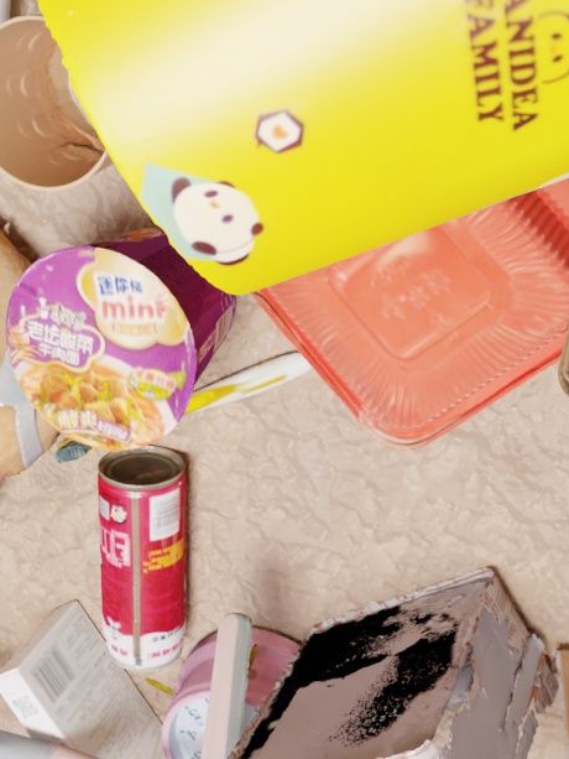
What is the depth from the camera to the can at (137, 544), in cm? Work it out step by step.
Edges: (143, 447), (142, 670)
Physical size parallel to the image plane ≈ 13.9 cm
Size in the image = √((143 - 142)² + (670 - 447)²) = 223 px
Focal length ≈ 1140 px
Distance = focal length × physical size / size in the image = 1140 × 13.9 / 223 = 71.1 cm
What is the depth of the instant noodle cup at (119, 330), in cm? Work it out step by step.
Edges: (6, 315), (233, 315)
Physical size parallel to the image plane ≈ 12.5 cm
Size in the image = 233 - 6 = 227 px
Distance = focal length × physical size / size in the image = 1140 × 12.5 / 227 = 62.8 cm
